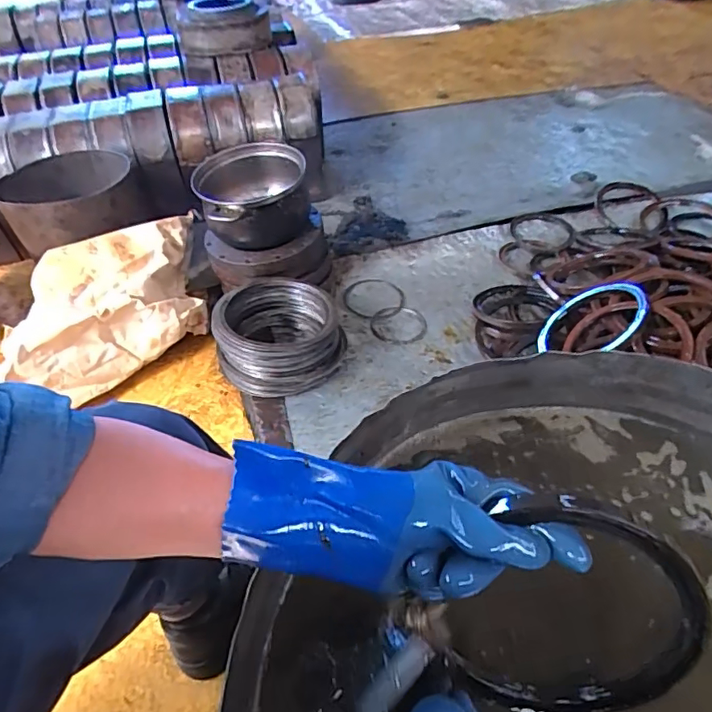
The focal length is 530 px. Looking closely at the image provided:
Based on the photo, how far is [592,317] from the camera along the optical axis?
3.150 feet

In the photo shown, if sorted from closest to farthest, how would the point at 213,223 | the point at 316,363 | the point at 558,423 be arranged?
the point at 558,423 → the point at 316,363 → the point at 213,223

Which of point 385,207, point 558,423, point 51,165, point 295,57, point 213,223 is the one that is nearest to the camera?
point 558,423

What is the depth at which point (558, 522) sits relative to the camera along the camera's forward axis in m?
0.332

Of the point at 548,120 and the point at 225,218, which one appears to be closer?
the point at 225,218

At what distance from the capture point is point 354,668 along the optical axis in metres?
0.425

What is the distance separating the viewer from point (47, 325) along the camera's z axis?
0.974 m

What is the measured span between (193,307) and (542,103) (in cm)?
190.0

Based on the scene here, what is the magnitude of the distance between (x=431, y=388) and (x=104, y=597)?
12.71 inches

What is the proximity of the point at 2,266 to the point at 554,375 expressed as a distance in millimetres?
1481

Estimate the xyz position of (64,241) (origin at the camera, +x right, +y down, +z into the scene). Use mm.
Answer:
(-608, -240, 1105)

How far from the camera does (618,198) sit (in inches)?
59.67

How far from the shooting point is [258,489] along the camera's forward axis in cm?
32.4

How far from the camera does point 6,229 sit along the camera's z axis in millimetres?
1400

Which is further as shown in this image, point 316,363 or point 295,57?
point 295,57

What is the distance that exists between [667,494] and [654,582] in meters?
0.097

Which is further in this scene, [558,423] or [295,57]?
[295,57]

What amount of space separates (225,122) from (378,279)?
71.0 centimetres

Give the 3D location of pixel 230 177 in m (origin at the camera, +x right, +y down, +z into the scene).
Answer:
(-0.283, -0.403, 1.195)

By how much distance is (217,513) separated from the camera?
0.330 meters

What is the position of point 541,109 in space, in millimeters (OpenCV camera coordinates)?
(771, -1022, 2196)

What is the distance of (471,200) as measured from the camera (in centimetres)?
161.1

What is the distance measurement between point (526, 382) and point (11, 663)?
491 mm
